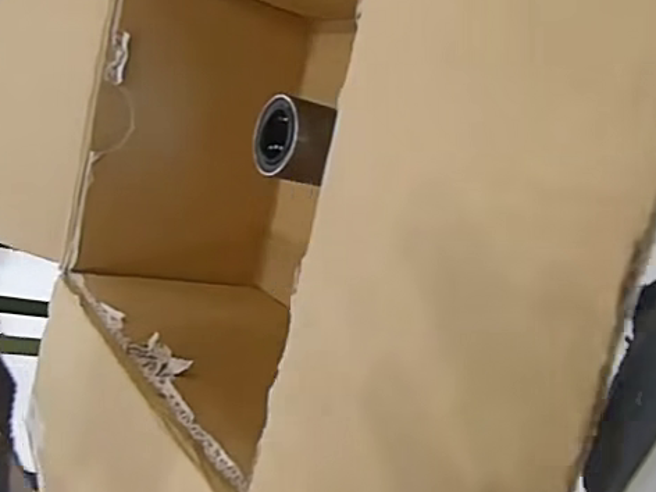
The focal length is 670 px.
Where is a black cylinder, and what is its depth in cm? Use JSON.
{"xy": [292, 141], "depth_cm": 38.9}
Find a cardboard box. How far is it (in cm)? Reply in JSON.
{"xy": [373, 364], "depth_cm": 16.9}
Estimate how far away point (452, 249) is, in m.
0.148
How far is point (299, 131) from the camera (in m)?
0.386
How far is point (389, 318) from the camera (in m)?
0.165
